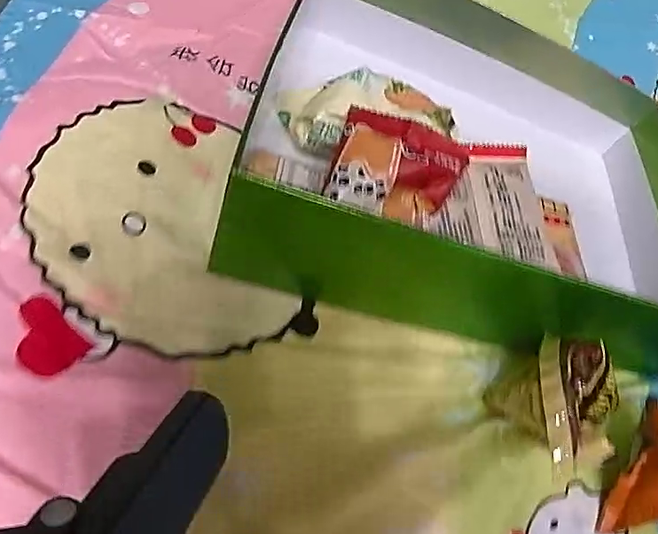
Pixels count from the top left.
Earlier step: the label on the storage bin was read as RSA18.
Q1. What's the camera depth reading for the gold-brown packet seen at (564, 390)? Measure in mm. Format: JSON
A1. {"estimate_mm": 206}

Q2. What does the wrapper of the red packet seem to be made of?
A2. Thin, shiny plastic film

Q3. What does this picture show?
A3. It shows a green box of small wrapped packets on a cartoon-patterned cloth, with more packaging lying beside it.

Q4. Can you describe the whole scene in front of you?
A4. An open green box with a white interior sits on a colorful cartoon-print cloth, holding several wrapped packets in red, white, pale green and orange. A gold-brown packet lies outside the box, with something orange at the right edge of the view. A dark gripper finger is visible at the lower left.

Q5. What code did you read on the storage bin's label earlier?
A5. The storage bin's label read RSA18.

